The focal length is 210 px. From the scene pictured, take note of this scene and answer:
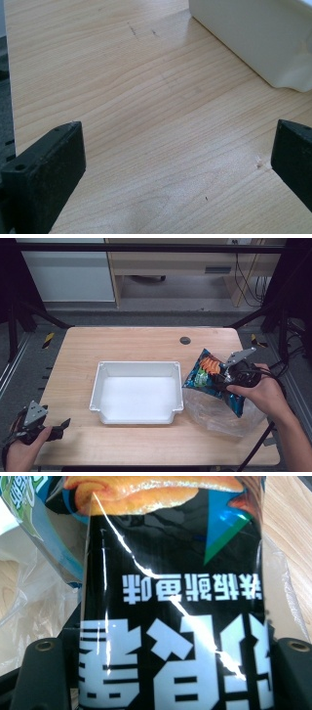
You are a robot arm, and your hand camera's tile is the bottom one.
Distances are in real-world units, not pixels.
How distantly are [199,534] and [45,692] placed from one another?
6.0cm

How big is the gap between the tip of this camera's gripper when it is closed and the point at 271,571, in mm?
166

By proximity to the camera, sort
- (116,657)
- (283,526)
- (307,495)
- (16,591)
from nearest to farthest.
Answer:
(116,657), (16,591), (283,526), (307,495)

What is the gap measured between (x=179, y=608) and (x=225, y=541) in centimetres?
2.4

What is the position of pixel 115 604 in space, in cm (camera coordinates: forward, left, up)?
(5.9, 1.1, -0.3)

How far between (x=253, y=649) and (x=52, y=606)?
0.21m

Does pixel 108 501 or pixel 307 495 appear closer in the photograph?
pixel 108 501

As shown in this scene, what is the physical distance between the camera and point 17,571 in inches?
8.77

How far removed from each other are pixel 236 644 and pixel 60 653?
0.184 feet

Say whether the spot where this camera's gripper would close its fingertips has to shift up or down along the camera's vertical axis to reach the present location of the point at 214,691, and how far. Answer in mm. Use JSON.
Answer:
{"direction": "down", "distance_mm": 19}

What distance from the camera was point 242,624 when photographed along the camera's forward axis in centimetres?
6.4

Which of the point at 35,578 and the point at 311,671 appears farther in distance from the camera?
the point at 35,578

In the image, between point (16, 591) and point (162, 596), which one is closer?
point (162, 596)

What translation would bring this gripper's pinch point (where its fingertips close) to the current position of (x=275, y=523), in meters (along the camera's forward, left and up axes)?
(0.220, -0.179, 0.114)

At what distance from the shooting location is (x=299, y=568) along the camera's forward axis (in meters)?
0.32

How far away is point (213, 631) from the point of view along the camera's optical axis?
0.204ft

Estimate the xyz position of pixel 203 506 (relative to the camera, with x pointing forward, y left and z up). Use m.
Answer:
(0.063, -0.014, 0.025)

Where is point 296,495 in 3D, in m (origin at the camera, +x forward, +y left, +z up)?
(0.359, -0.227, 0.157)

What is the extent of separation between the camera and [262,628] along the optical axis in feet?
0.22

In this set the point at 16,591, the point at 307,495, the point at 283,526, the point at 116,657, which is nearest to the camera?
the point at 116,657

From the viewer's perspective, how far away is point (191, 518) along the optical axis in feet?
0.20

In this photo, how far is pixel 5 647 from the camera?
19.9cm

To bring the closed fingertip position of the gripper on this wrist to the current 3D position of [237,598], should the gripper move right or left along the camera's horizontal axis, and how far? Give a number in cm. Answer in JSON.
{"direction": "right", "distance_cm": 2.4}

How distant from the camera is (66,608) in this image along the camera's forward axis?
8.71 inches

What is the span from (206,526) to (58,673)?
0.201ft

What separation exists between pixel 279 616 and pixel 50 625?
235mm

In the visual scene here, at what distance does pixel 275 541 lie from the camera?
0.32 meters
